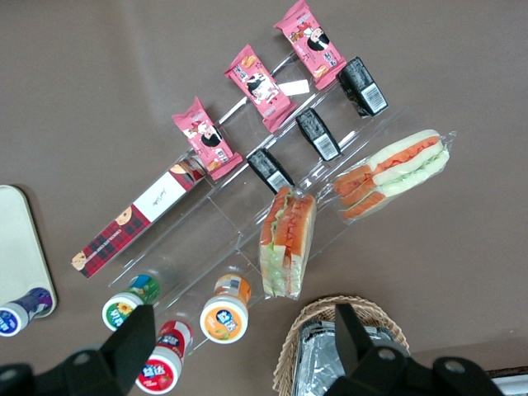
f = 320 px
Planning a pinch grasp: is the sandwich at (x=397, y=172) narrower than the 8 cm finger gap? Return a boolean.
true
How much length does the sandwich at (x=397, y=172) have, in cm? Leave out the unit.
14.3
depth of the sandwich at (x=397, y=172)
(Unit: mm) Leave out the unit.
324
